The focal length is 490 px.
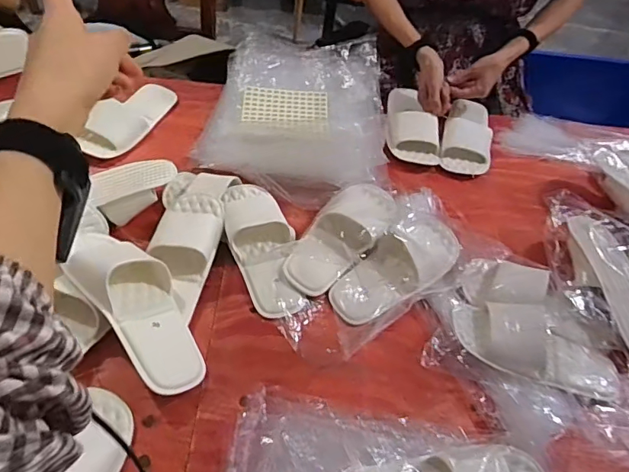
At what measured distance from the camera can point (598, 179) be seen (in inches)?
34.83

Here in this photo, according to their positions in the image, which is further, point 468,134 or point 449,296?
point 468,134

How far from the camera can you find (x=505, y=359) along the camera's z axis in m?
0.67

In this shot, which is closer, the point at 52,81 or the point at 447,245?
the point at 52,81

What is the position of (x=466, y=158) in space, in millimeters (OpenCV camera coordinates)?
(295, -151, 957)

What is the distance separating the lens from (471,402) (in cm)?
65.9

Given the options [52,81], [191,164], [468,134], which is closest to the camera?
[52,81]

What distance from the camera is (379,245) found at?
77.5cm

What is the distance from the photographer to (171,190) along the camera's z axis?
0.82 meters

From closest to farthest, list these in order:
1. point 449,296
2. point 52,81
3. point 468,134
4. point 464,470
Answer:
point 52,81 < point 464,470 < point 449,296 < point 468,134

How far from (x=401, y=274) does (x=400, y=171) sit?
0.832 ft

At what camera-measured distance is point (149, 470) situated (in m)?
0.57

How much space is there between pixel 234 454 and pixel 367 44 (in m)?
0.82

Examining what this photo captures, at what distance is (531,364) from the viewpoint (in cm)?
66.4

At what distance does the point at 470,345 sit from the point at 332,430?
231 millimetres

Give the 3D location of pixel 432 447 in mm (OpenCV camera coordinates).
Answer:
(145, 261, 611)

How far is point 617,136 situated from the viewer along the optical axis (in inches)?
42.12

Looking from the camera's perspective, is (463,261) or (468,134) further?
(468,134)

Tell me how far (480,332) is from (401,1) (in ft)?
2.47

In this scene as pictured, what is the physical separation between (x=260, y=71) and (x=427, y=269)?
57.6 centimetres

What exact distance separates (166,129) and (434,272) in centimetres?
56.7

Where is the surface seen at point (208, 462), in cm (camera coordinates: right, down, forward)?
(-12.5, 26.7, 57.5)

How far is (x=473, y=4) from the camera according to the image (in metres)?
1.00
